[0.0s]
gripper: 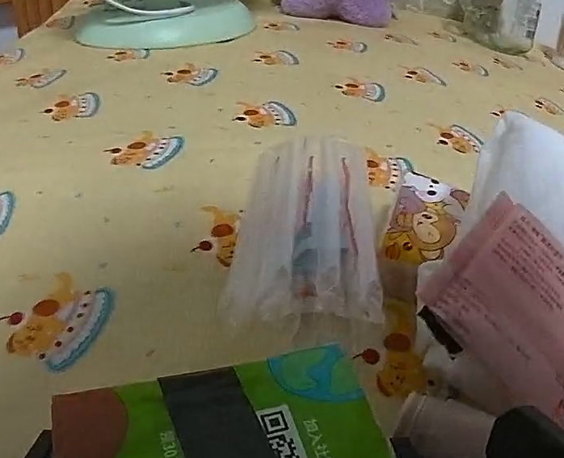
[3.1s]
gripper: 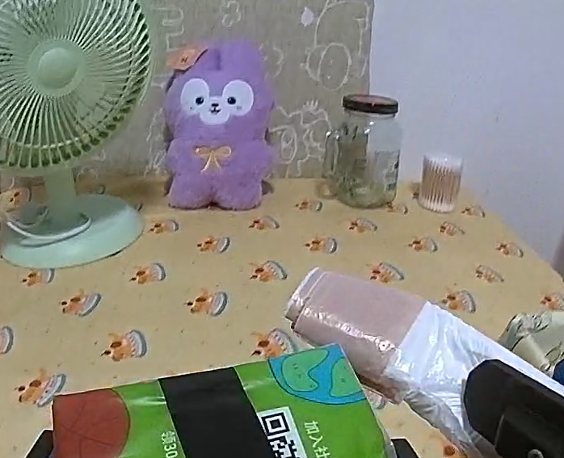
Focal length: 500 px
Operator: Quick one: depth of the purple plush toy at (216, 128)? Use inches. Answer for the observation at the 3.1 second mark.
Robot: 23.6
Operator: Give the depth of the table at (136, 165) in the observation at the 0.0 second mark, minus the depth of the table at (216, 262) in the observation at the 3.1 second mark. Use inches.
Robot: -10.7
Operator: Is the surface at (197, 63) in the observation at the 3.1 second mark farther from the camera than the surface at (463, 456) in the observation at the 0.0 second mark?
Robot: yes
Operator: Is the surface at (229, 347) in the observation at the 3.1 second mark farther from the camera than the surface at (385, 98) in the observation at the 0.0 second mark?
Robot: yes
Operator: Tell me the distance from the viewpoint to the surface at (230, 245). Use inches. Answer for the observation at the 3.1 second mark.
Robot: 21.1
